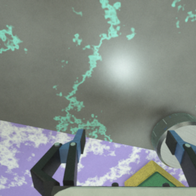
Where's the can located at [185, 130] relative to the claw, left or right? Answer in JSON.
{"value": "right"}
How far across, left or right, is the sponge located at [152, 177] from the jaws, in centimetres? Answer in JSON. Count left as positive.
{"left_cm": -5}
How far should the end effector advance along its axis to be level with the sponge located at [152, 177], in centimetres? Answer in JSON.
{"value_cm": 3}
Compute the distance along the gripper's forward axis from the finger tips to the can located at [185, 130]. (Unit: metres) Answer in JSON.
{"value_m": 0.03}
